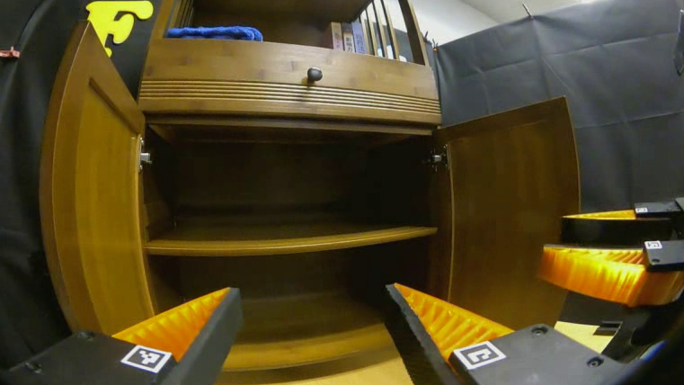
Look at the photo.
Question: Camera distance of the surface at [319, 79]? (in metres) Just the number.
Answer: 0.447

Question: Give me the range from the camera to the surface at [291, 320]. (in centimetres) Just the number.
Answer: 70.1

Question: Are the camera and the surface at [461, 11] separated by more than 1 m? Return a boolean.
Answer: True

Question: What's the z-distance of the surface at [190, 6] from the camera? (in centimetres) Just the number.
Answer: 57.4

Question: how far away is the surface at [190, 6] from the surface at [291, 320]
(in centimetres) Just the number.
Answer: 104.6

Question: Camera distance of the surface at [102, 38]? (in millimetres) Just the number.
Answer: 562

